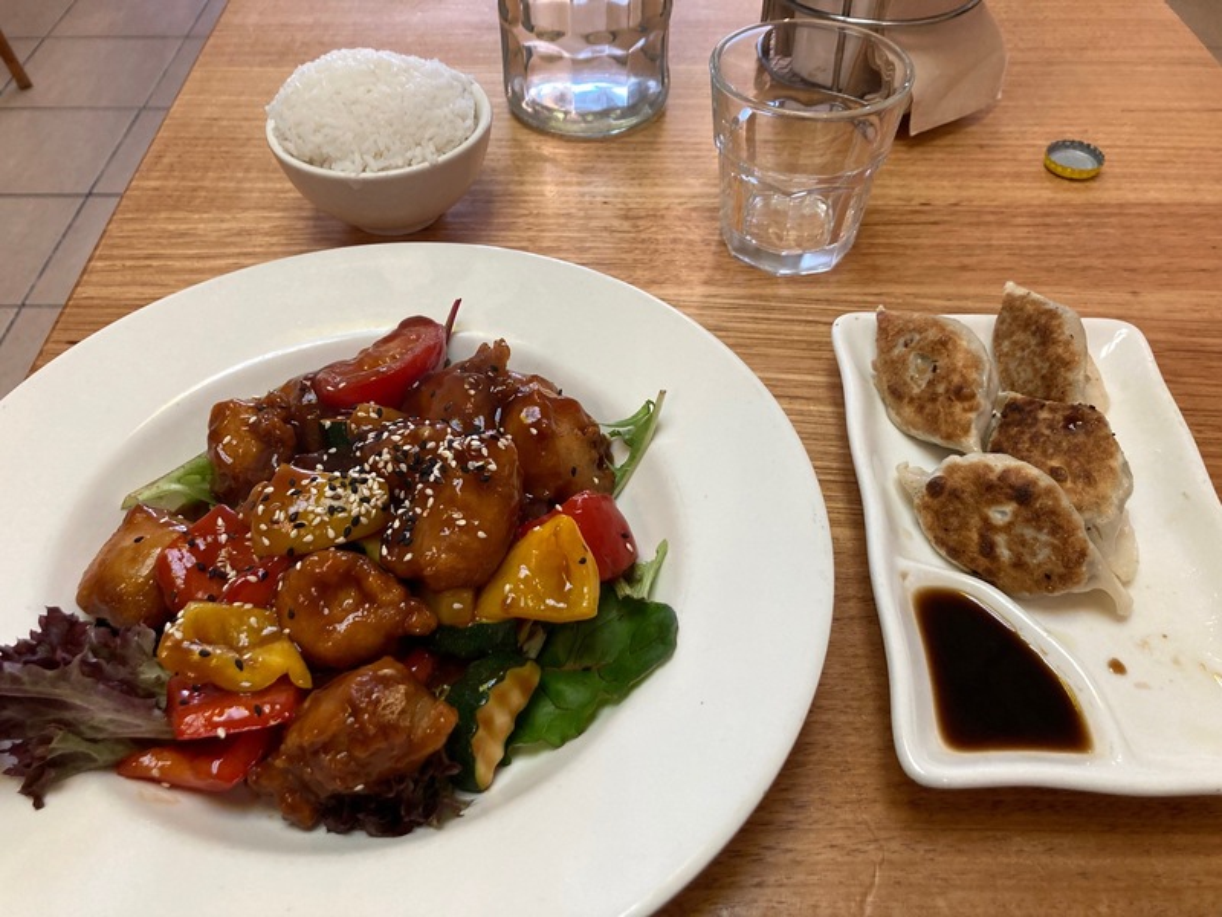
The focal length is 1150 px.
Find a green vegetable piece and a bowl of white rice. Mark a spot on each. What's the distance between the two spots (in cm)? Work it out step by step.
Green vegetable piece: at (594, 667), depth ≈ 34.8 cm
Bowl of white rice: at (379, 136), depth ≈ 46.9 cm
Difference in the image plane ≈ 21.3 cm
Depth difference = 46.9 − 34.8 = 12.1 cm
Distance = √(difference in the image plane² + depth difference²) = √(21.3² + 12.1²) = 24.5 cm
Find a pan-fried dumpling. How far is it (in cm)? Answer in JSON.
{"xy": [1008, 526], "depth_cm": 36.9}
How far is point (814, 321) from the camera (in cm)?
47.8
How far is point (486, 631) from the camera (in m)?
0.351
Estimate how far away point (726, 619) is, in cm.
33.9
